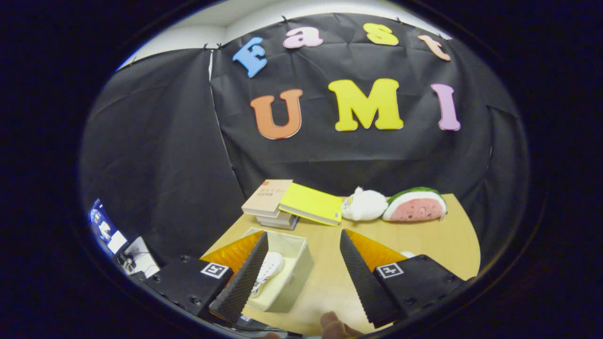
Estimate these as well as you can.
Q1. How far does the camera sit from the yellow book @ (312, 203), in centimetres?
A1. ~61.1 cm

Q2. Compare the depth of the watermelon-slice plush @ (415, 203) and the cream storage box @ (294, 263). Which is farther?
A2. the watermelon-slice plush

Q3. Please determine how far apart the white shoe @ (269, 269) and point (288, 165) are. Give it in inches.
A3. ~24.9 in

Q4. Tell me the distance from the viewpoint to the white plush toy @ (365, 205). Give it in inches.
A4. ~21.3 in

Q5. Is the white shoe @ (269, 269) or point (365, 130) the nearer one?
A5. the white shoe @ (269, 269)

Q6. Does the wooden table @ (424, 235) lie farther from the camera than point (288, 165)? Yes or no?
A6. no

